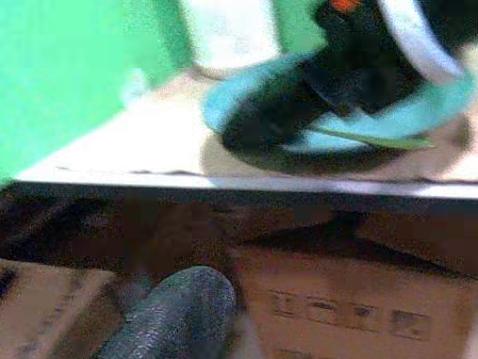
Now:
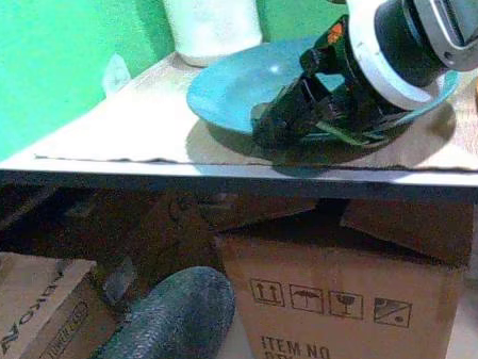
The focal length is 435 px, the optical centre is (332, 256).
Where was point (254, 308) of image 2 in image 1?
[270, 319]
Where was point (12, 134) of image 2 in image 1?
[33, 146]
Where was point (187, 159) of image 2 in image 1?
[203, 171]
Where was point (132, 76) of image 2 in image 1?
[152, 89]
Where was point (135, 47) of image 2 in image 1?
[154, 59]
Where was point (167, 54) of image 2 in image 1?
[186, 67]
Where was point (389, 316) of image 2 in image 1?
[405, 329]
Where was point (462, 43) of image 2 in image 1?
moved
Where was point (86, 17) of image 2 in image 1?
[107, 31]
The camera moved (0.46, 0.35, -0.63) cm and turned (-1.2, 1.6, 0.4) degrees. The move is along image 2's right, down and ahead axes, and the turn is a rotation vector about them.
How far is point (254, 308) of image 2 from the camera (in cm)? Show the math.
Same point in image 1: (270, 319)
Lens distortion: small
With the camera's turn undone = (270, 319) rotated by (1.2, -1.6, -0.4) degrees = (258, 310)
Disparity in x = 258 − 254 = 4 px, too small to triangulate
Depth ≈ 68.0 cm
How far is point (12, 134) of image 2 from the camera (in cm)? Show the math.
Same point in image 1: (33, 146)
Lens distortion: small
With the camera's turn undone = (33, 146) rotated by (1.2, -1.6, -0.4) degrees = (12, 136)
Disparity in y = 136 − 134 = 2 px, too small to triangulate
Depth ≈ 38.4 cm
